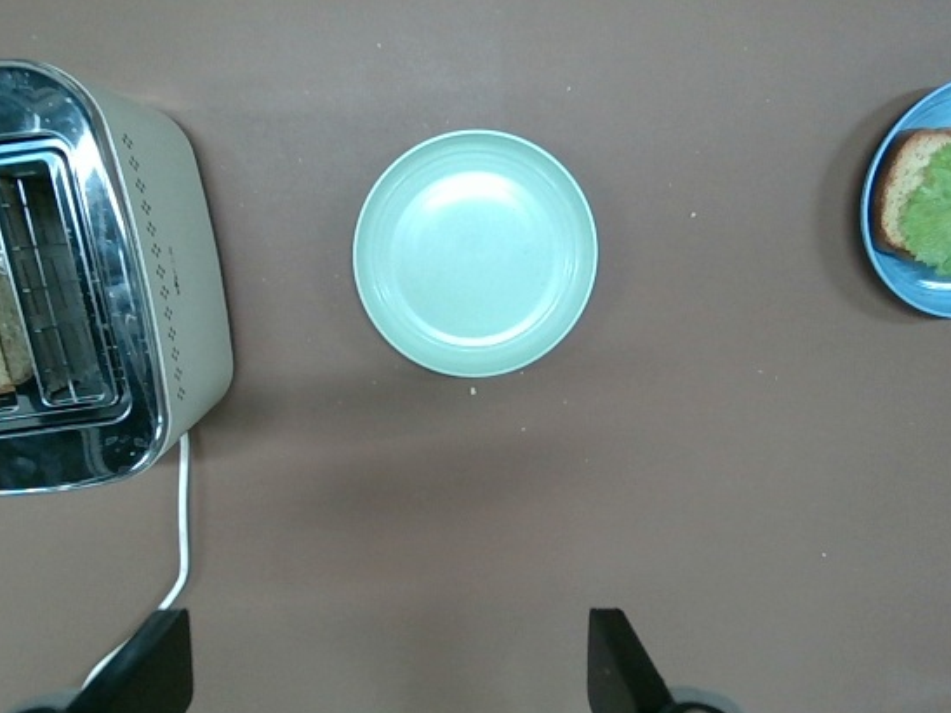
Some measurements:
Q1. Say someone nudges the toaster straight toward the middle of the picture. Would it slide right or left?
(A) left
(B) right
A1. (B)

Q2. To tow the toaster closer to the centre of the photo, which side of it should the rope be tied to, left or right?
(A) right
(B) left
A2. (A)

